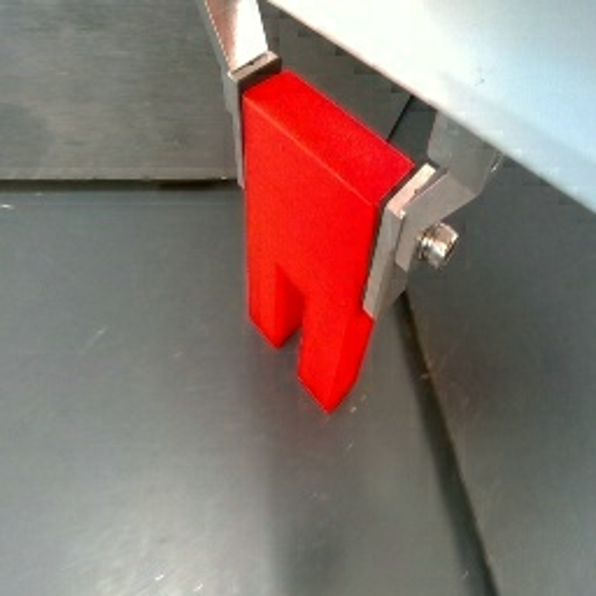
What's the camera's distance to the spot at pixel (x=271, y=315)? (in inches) It's 7.5 inches away.
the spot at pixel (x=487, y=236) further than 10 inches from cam nope
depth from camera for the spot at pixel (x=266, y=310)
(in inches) About 7.6 inches.
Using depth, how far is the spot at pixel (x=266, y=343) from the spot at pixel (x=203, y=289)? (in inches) Estimated: 1.8 inches.
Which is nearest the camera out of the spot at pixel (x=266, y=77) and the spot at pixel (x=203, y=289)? The spot at pixel (x=266, y=77).
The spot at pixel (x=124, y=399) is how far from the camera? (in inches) I'd estimate 7.1 inches.
